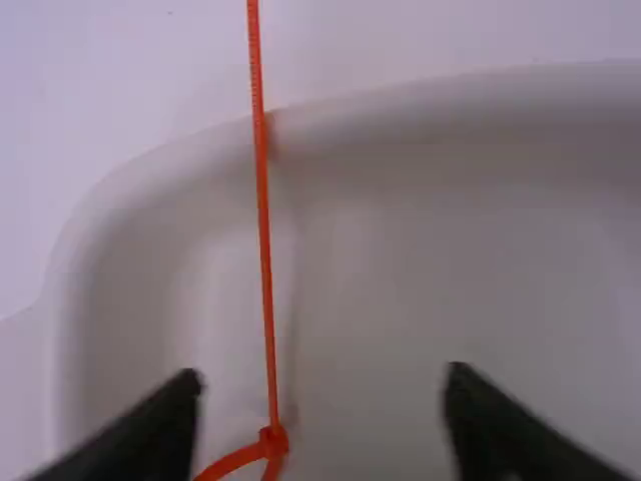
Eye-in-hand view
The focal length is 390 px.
Tell me how far into the scene pixel (209, 308) sits, measured from the camera.
(a) 42.4 centimetres (b) 29.5 centimetres (c) 14.3 centimetres (d) 20.5 centimetres
-> c
Between pixel (213, 93) and pixel (424, 325), which is nearer the lens?
(a) pixel (424, 325) (b) pixel (213, 93)
-> a
What depth would a depth sensor at the camera report for pixel (163, 314)?
(a) 28.5 centimetres (b) 57.7 centimetres (c) 14.1 centimetres
-> c
Compare the depth of pixel (181, 123) and pixel (448, 197); which is closer to the camera?
(a) pixel (181, 123) (b) pixel (448, 197)
-> b
Find the distance between pixel (163, 314) and pixel (181, 123).
(a) 18.3 centimetres (b) 11.6 centimetres (c) 7.4 centimetres (d) 4.7 centimetres
-> c
What's the z-distance of pixel (270, 216) from the camera?
(a) 13.5 centimetres (b) 25.9 centimetres
-> a
